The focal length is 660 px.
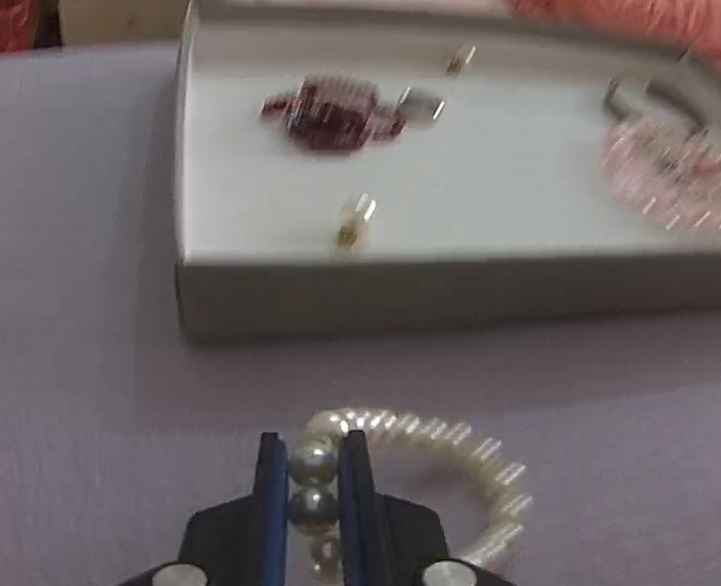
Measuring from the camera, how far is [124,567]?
14.5 centimetres

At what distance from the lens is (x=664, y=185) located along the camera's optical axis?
30.2cm

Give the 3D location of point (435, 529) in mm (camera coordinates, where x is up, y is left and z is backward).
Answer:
(-35, -11, -94)

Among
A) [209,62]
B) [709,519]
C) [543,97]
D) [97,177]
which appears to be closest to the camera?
[709,519]

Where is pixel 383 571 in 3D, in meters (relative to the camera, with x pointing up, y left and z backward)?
(-0.037, -0.003, -0.082)

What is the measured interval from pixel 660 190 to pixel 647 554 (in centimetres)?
19.2

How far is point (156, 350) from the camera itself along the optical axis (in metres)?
0.20

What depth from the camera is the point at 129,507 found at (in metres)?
0.16

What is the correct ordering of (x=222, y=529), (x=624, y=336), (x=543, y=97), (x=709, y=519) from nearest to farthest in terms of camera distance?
(x=222, y=529) → (x=709, y=519) → (x=624, y=336) → (x=543, y=97)

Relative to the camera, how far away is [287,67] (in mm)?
331

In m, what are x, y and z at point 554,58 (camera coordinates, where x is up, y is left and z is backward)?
(0.142, -0.120, -0.373)

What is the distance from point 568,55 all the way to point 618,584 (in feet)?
1.04

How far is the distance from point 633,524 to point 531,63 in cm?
28.8

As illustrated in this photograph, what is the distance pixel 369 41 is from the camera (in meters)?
0.35

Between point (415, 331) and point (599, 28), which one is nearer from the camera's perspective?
point (415, 331)

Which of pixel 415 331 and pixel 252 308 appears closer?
pixel 252 308

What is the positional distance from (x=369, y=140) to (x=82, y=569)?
21.6 cm

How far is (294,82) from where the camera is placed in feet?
1.05

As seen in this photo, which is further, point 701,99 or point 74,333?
point 701,99

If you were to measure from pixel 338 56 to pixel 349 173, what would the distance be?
10.9cm

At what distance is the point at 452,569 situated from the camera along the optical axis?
8.0 cm

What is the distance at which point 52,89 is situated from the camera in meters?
0.30
